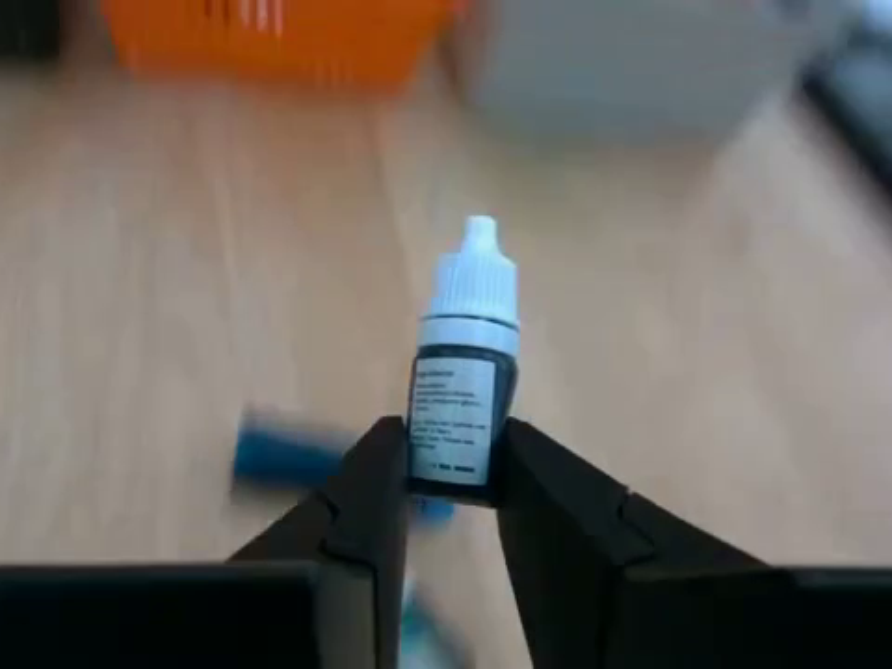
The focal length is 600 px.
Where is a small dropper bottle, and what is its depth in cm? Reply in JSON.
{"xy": [463, 368], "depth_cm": 9.6}
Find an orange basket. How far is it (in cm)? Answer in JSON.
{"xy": [331, 43], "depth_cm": 25.3}
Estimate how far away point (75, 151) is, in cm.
22.3
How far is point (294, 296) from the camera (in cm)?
21.3
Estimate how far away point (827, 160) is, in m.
0.36
